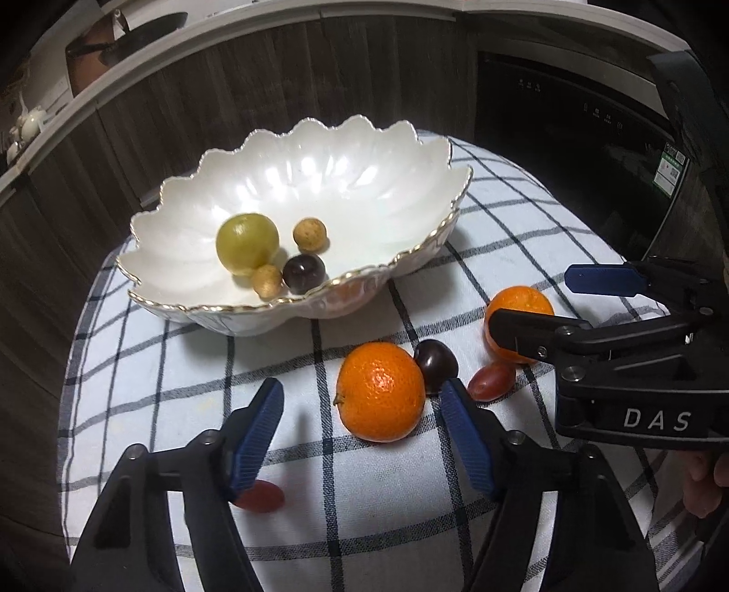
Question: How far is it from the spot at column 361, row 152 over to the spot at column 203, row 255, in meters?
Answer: around 0.190 m

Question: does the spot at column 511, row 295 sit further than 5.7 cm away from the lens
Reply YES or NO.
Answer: YES

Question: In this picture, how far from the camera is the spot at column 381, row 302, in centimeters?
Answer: around 18.3 cm

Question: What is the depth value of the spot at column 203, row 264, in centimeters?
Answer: around 21.4 cm

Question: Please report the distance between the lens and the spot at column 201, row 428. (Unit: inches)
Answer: around 5.4 in

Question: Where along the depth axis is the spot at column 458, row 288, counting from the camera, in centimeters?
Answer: around 18.3 cm

